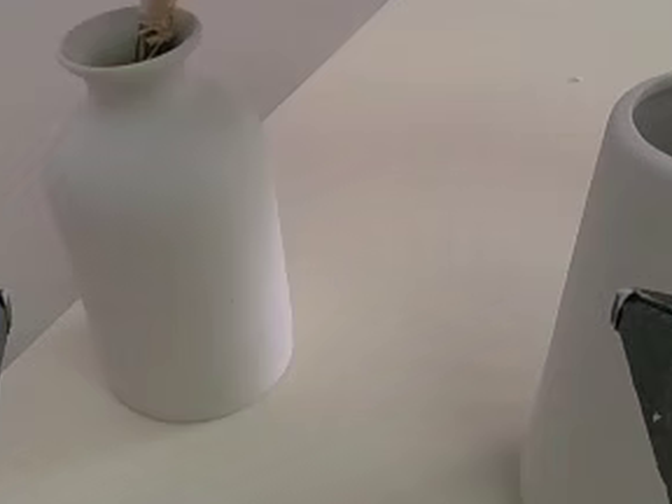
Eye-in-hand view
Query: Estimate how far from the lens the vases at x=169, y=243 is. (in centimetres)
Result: about 30.7cm
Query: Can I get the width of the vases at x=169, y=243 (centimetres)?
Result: about 7.6cm
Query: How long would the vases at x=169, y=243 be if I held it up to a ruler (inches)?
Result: about 6.1in
